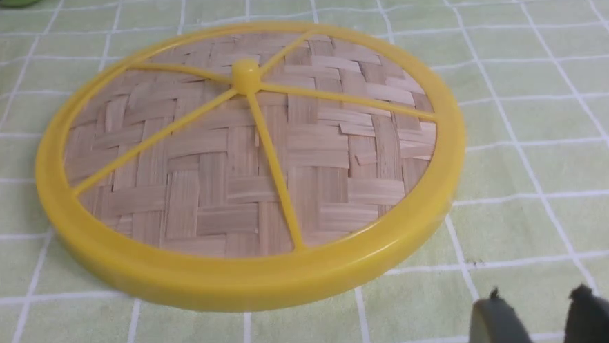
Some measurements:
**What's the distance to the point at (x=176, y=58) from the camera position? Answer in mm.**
Its depth is about 375 mm.

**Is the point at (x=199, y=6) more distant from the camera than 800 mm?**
No.

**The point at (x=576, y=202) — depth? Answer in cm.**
Roughly 30.5 cm.

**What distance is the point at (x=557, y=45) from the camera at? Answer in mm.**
Looks like 409 mm.

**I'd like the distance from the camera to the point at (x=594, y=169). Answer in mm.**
Looks like 322 mm.

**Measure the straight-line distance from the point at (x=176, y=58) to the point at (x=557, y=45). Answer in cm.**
Roughly 24.1 cm.

